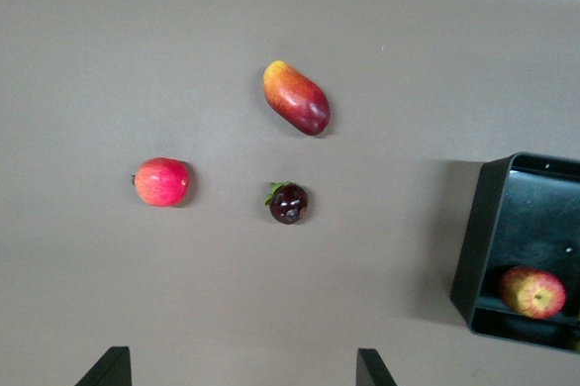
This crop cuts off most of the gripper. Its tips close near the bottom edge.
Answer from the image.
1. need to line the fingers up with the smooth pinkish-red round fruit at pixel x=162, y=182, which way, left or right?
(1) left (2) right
(1)
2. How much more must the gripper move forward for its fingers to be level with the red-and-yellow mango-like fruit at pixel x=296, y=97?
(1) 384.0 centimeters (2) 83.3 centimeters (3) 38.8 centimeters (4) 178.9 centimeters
(3)
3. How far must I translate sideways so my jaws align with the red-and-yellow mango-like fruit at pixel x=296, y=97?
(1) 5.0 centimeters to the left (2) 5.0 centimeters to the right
(2)
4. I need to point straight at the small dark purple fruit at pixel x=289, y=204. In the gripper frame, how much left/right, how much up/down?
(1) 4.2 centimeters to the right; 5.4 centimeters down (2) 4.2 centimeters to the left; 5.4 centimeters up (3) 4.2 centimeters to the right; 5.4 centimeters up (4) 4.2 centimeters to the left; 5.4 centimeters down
(3)
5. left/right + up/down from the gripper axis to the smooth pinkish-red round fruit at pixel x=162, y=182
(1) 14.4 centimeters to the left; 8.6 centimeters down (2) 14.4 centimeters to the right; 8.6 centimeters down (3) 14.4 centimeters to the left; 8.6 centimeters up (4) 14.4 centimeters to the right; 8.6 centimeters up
(3)
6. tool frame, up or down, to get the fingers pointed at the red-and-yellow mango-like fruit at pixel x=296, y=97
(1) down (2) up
(2)
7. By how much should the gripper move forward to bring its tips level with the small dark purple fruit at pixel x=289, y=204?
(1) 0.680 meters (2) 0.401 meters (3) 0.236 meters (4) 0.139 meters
(2)
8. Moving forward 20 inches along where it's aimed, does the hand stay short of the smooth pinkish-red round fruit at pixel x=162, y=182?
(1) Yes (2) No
(2)
